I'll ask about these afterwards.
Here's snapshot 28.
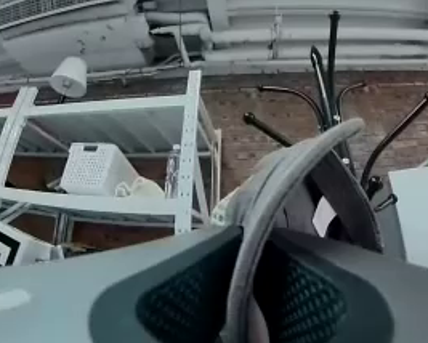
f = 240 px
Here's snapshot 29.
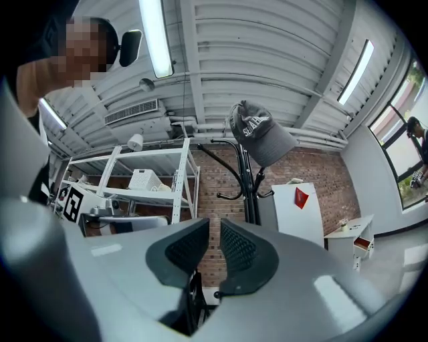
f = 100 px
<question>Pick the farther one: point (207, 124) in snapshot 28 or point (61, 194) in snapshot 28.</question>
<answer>Point (207, 124) in snapshot 28, it's more distant.</answer>
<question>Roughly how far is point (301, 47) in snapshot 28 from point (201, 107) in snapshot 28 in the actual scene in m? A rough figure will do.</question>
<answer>0.9 m</answer>
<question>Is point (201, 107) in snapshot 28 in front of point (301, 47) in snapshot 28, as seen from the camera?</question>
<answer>Yes.</answer>
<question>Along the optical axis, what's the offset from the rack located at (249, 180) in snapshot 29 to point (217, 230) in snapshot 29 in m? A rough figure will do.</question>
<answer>Looks like 0.8 m.</answer>
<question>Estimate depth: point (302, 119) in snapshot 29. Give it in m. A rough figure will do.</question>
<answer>1.4 m from the camera.</answer>
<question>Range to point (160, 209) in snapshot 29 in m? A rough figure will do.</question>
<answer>About 1.3 m from the camera.</answer>
